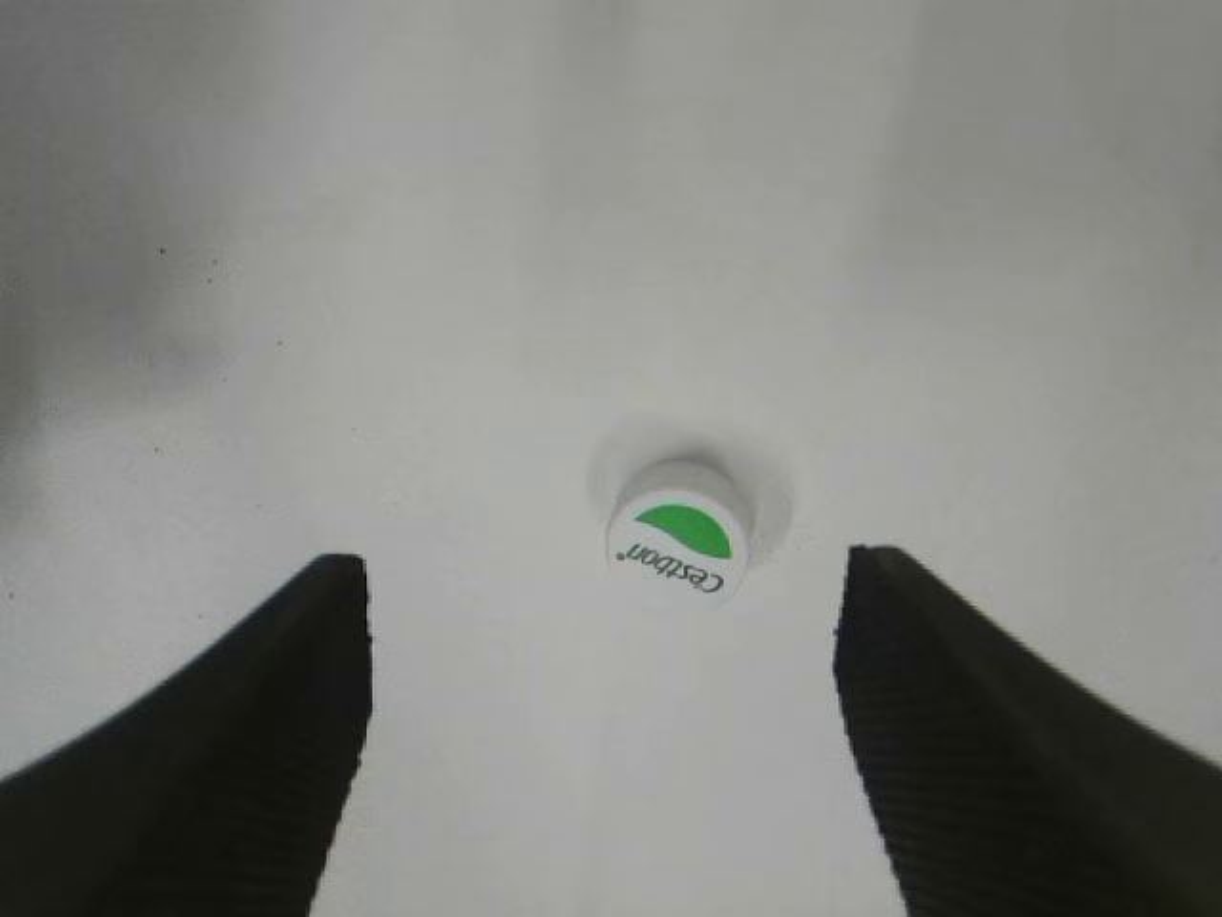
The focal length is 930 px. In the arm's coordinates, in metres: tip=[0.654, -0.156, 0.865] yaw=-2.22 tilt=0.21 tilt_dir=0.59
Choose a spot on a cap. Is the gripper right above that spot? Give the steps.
Cap: pixel (674, 535)
Going straight down, the gripper lands at: (669, 428)
Error right in the image ≈ 0.003 m
Error up in the image ≈ -0.022 m
Image right, in the arm's axes = (cos(yaw), sin(yaw)) = (cos(-2.22), sin(-2.22)) = (-0.605, -0.797)
Image up, in the arm's axes = (-sin(yaw), cos(yaw)) = (0.797, -0.605)
Move = error right × image right + error up × image up = 0.003 × (-0.605, -0.797) + (-0.022) × (0.797, -0.605) = (-0.019, 0.011) m
New position = tip + move = (0.654, -0.156) + (-0.019, 0.011) = (0.635, -0.145) m
Length of the move = √((-0.019)² + 0.011²) = 0.022 m
Lined up (within 0.02 m)? 0.022 ≥ 0.02, so no
